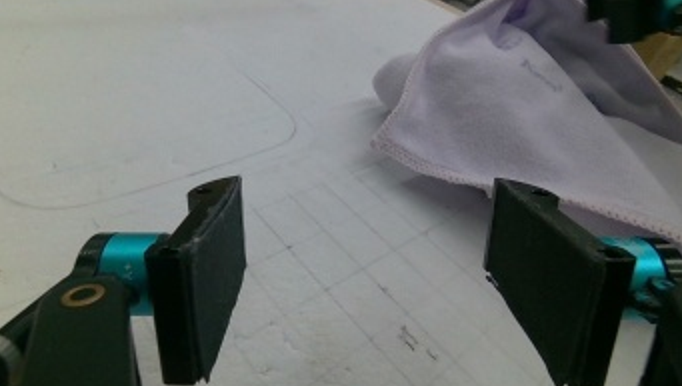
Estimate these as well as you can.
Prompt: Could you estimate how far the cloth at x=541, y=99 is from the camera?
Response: 22.6 cm

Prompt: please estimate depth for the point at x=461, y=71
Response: 22.8 cm

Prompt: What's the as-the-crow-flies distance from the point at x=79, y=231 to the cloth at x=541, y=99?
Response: 22.0 cm

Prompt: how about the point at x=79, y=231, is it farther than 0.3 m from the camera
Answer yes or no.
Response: no

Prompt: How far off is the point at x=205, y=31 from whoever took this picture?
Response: 30.9 cm

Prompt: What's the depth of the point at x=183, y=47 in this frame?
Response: 28.1 cm

